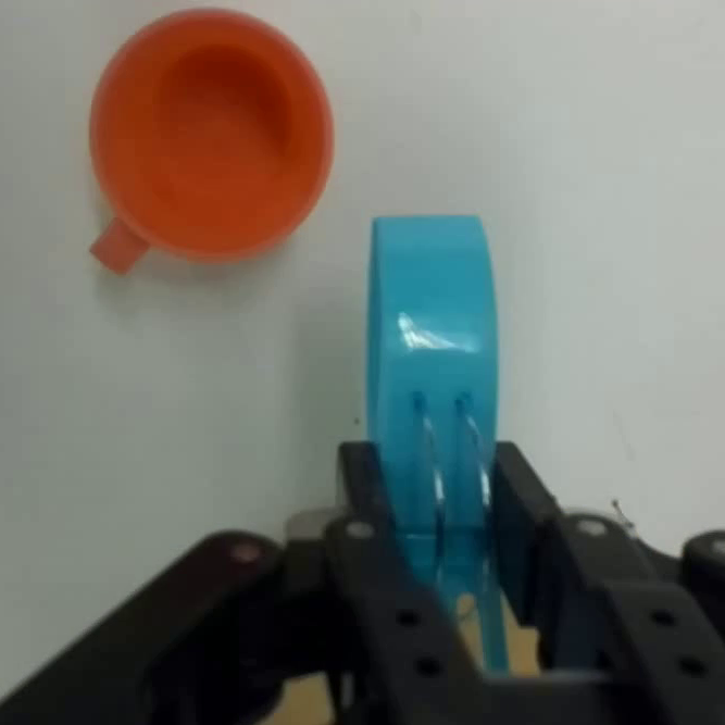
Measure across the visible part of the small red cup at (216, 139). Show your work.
Physical size ≈ 5.8 cm
Endpoints: (89, 142), (332, 137)
Apparent size = √((332 - 89)² + (142 - 137)²) = 243 px
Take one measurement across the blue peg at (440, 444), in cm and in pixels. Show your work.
Physical size ≈ 2.3 cm
Endpoints: (377, 447), (493, 443)
Apparent size = √((493 - 377)² + (447 - 443)²) = 116 px
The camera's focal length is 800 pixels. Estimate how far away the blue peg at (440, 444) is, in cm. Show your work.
Depth = focal length · physical size / apparent size = 800 · 2.3 / 116 = 15.9 cm
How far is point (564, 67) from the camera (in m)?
0.219
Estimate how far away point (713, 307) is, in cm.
25.3
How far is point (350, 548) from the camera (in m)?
0.122
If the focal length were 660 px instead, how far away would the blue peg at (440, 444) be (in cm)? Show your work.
Depth = focal length · physical size / apparent size = 660 · 2.3 / 116 = 13.1 cm
